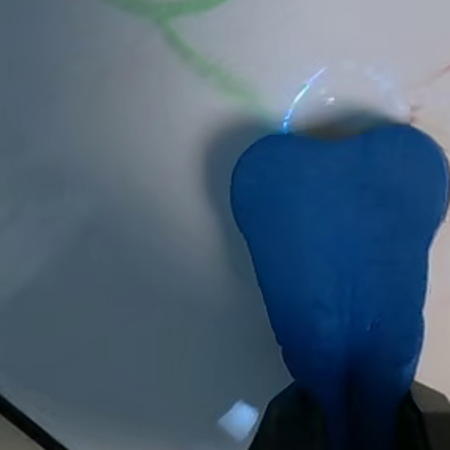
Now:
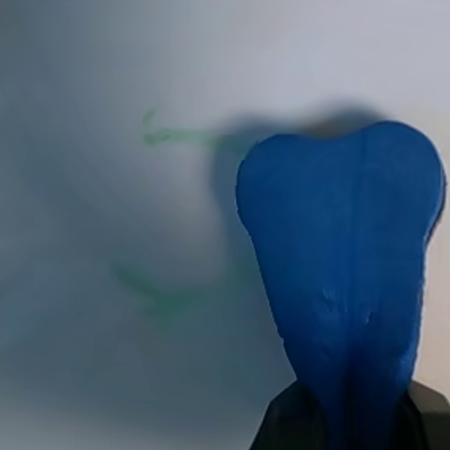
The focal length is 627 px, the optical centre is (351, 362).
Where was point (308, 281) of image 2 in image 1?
moved
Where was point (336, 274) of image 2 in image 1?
moved
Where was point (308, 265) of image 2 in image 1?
moved
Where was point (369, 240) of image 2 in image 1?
moved
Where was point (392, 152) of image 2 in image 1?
moved
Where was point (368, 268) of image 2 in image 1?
moved
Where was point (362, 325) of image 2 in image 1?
moved
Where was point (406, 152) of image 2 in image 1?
moved
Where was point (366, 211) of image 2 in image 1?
moved
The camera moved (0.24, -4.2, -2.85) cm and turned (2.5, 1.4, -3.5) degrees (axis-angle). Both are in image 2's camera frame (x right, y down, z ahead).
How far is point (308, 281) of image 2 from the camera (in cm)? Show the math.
In image 1: it moved, so can't triangulate
Depth ≈ 11.5 cm
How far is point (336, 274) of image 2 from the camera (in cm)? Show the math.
In image 1: it moved, so can't triangulate
Depth ≈ 11.5 cm
